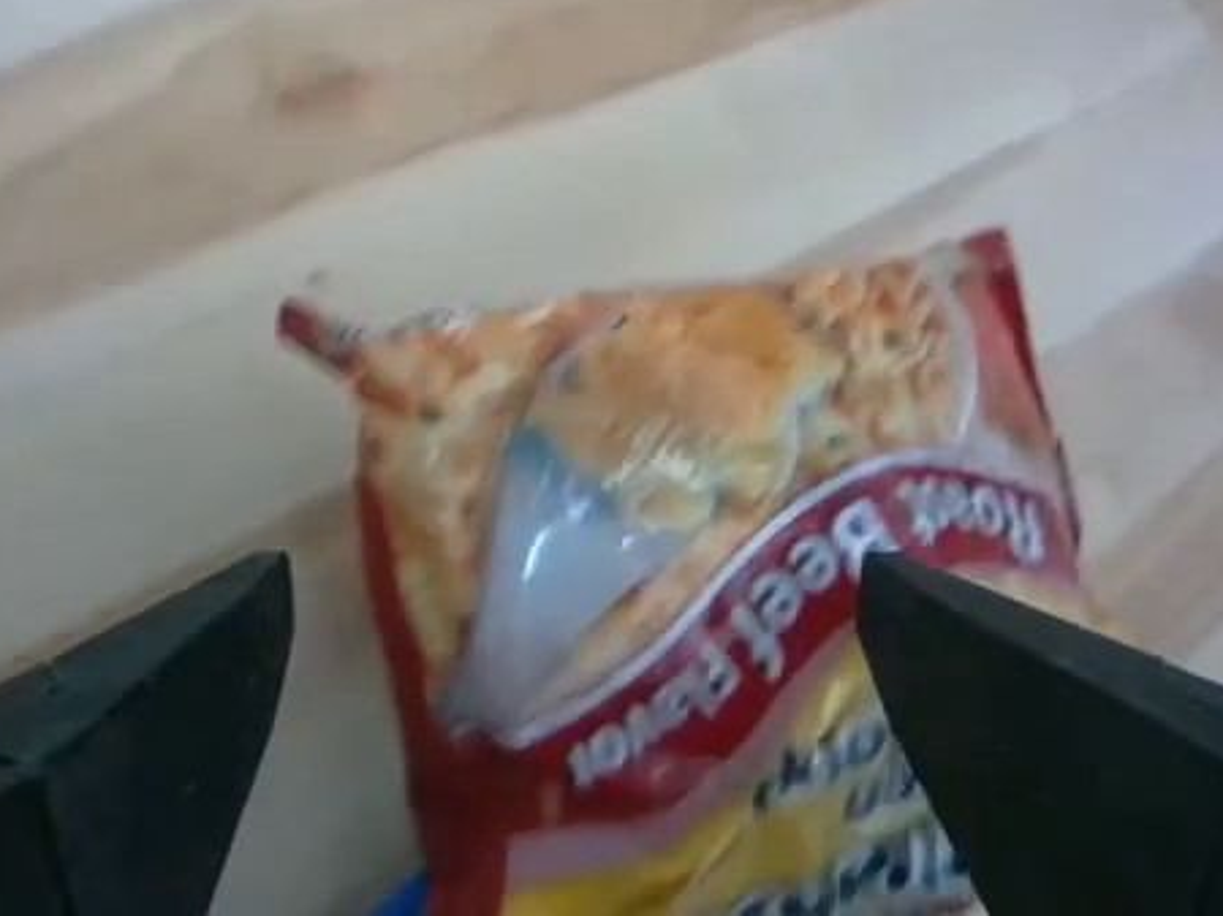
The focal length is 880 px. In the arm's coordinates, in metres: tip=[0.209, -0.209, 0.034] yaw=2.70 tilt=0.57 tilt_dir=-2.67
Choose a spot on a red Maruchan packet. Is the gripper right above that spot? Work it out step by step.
Red Maruchan packet: pixel (699, 702)
Where the gripper would land: (580, 587)
Offset right in the image ≈ 0.008 m
Offset up in the image ≈ -0.012 m
Image right, in the arm's axes = (cos(yaw), sin(yaw)) = (cos(2.70), sin(2.70)) = (-0.904, 0.427)
Image up, in the arm's axes = (-sin(yaw), cos(yaw)) = (-0.427, -0.904)
Move = offset right × image right + offset up × image up = 0.008 × (-0.904, 0.427) + (-0.012) × (-0.427, -0.904) = (-0.002, 0.014) m
Target = tip + move = (0.209, -0.209) + (-0.002, 0.014) = (0.207, -0.195) m
Length of the move = √((-0.002)² + 0.014²) = 0.014 m
Lined up (within 0.02 m)? 0.014 < 0.02, so yes
